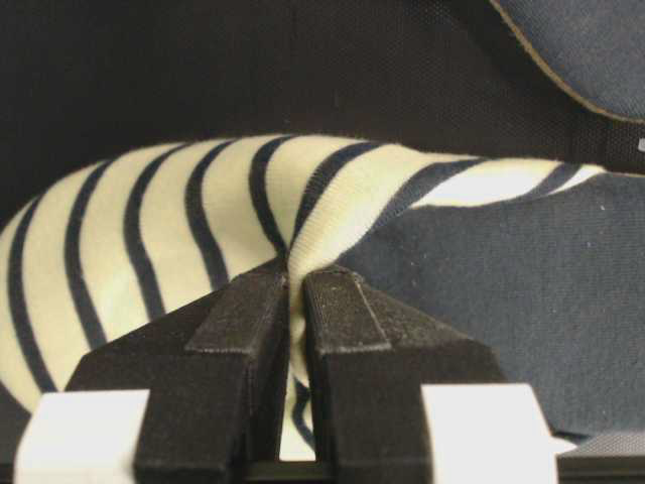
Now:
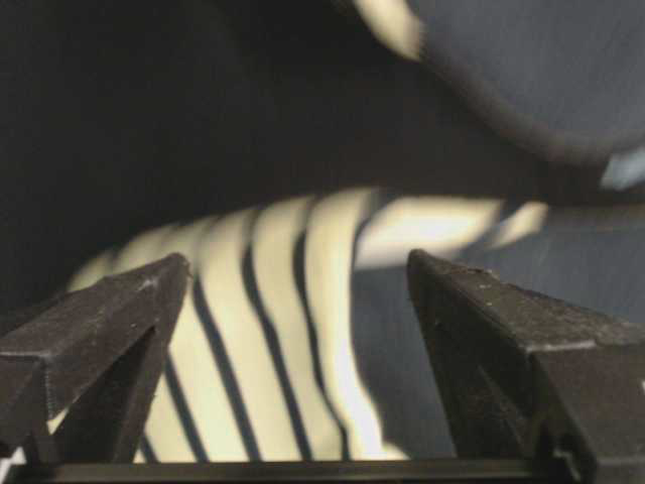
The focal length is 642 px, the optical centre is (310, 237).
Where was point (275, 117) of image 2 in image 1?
[288, 20]
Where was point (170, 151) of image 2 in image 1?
[156, 40]
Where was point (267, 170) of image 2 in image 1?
[269, 82]
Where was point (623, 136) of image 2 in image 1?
out of view
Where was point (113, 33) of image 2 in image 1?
out of view
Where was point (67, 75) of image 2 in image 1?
out of view
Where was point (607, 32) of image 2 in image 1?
out of view
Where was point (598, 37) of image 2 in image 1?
out of view
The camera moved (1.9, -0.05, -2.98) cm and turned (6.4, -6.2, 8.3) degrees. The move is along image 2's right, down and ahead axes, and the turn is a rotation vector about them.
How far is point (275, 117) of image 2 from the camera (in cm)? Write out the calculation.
Same point in image 1: (288, 20)
Lens distortion: small
Corrected for the turn = (288, 20) rotated by (-6.4, 6.2, -8.3) degrees = (332, 97)
Parallax in x = 332 - 275 = 57 px
Pixels from centre = 332 - 310 = 22 px
Depth = (focal length × move right - pixels from centre × move ahead) / parallax = (642 × 1.9 - 22 × (-2.98)) / 57 = (1219.8 - (-65.56)) / 57 = 1285.36 / 57 = 22.6 cm
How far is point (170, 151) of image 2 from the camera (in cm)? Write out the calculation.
Same point in image 1: (156, 40)
Lens distortion: small
Corrected for the turn = (156, 40) rotated by (-6.4, 6.2, -8.3) degrees = (210, 137)
Parallax in x = 210 - 170 = 40 px
Pixels from centre = 210 - 310 = -100 px
Depth = (focal length × move right - pixels from centre × move ahead) / parallax = (642 × 1.9 - (-100) × (-2.98)) / 40 = (1219.8 - 298) / 40 = 921.8 / 40 = 23.0 cm
